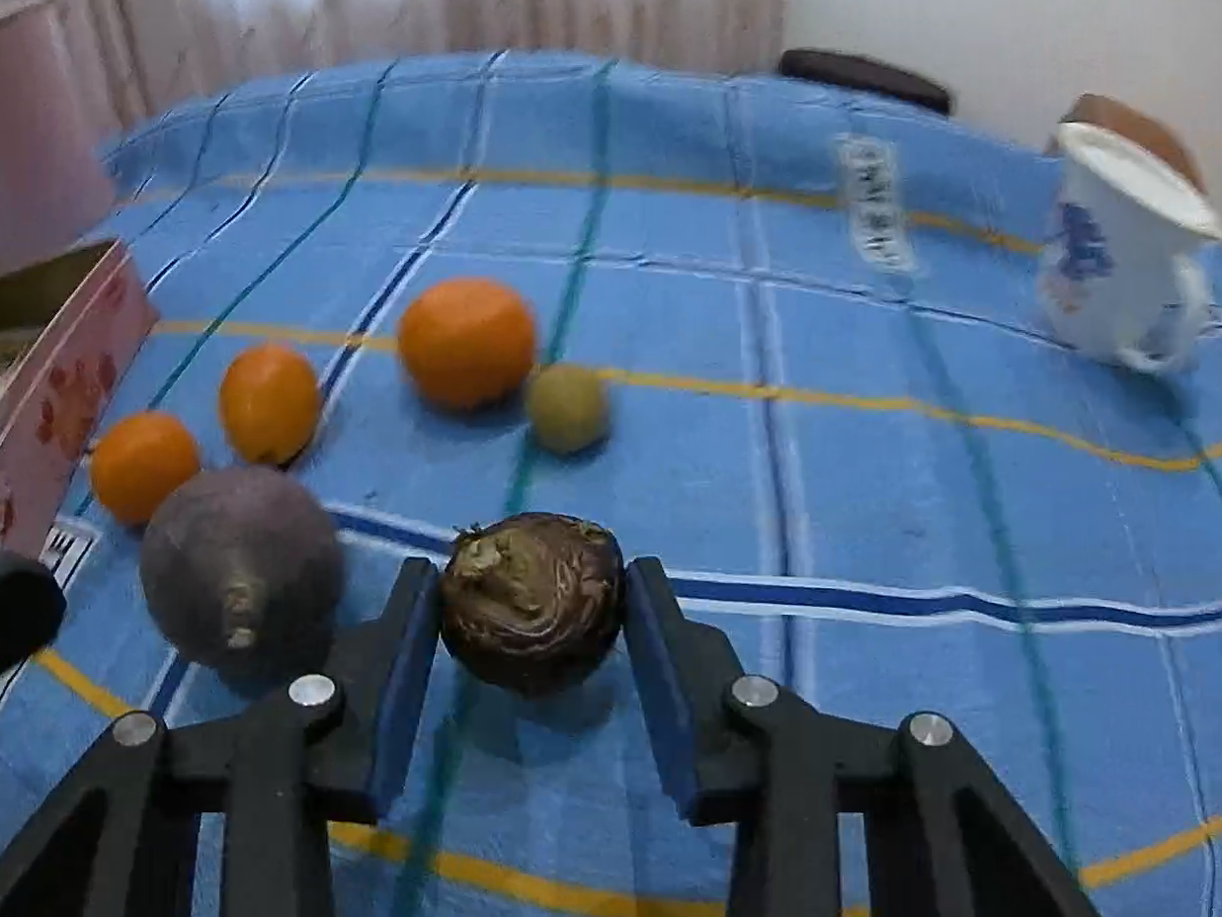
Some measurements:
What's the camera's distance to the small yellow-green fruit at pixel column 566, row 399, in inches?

7.0 in

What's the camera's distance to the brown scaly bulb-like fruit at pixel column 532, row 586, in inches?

4.3 in

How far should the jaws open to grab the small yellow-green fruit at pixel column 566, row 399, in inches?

0.9 in

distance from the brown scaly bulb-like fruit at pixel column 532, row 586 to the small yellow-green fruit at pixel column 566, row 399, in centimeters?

7.8 cm

